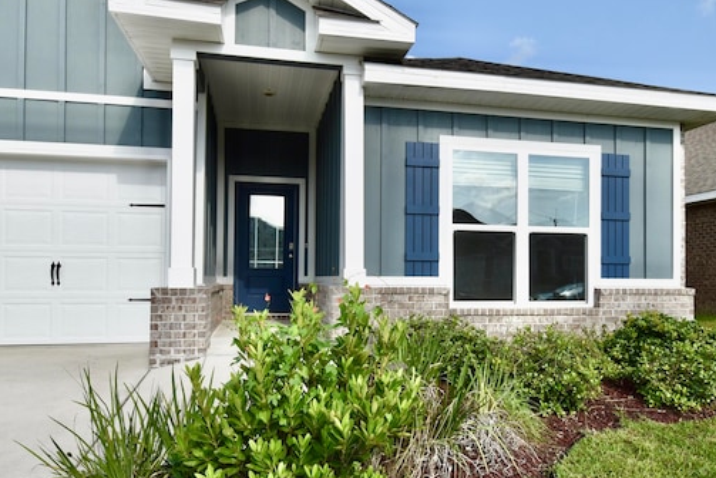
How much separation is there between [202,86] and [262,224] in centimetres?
279

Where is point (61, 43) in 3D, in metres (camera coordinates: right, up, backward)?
(-3.62, 2.41, -6.58)

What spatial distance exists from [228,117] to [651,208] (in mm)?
6006

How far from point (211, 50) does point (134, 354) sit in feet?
11.0

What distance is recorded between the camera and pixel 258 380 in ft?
7.89

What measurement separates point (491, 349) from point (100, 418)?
2781 millimetres

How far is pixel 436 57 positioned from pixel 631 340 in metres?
6.15

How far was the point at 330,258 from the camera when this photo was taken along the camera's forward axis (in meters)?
6.59

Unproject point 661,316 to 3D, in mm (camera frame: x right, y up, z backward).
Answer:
(2953, -754, -5040)

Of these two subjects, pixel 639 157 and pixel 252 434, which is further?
pixel 639 157

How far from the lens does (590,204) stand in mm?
6269

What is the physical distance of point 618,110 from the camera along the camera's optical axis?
616 centimetres

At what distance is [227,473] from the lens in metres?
2.32

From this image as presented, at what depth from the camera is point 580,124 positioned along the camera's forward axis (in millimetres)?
6297

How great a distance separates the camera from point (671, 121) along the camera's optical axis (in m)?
6.49

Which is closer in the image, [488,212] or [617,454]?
[617,454]

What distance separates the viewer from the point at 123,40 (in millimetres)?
6699

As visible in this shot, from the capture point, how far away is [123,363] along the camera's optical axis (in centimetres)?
543

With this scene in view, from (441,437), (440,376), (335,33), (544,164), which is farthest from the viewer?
(544,164)

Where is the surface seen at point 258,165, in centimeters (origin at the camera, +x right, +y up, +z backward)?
(-155, 115, -831)

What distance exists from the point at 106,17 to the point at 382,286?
482 centimetres

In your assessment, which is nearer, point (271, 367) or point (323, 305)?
point (271, 367)

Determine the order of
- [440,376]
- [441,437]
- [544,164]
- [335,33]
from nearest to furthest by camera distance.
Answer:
[441,437] < [440,376] < [335,33] < [544,164]
